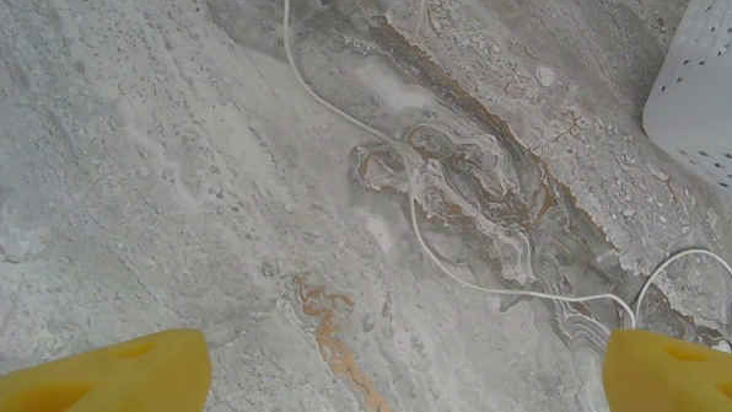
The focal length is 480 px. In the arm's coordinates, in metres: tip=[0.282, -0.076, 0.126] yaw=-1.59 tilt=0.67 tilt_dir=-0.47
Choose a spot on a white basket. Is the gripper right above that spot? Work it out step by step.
White basket: pixel (714, 112)
Going straight down, the gripper lands at: (318, 297)
Gap right in the image ≈ 0.150 m
Gap up in the image ≈ 0.075 m
Image right, in the arm's axes = (cos(yaw), sin(yaw)) = (cos(-1.59), sin(-1.59)) = (-0.019, -1.000)
Image up, in the arm's axes = (-sin(yaw), cos(yaw)) = (1.000, -0.019)
Move = gap right × image right + gap up × image up = 0.150 × (-0.019, -1.000) + 0.075 × (1.000, -0.019) = (0.072, -0.151) m
Target = tip + move = (0.282, -0.076) + (0.072, -0.151) = (0.354, -0.227) m
Distance to move = √(0.072² + (-0.151)²) = 0.167 m
Lined up (within 0.02 m)? 0.167 ≥ 0.02, so no
